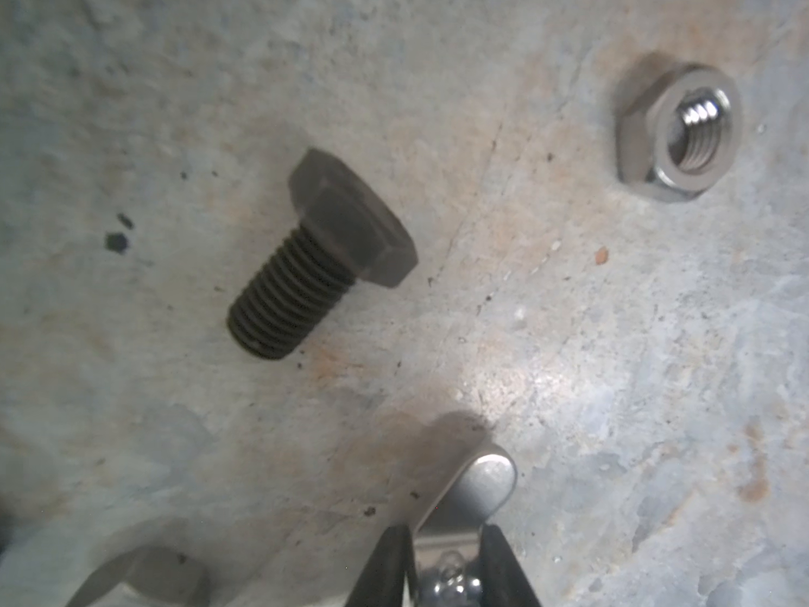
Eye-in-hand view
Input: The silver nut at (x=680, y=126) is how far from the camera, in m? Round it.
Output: 0.08 meters
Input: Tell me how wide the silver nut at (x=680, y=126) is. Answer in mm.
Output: 26 millimeters
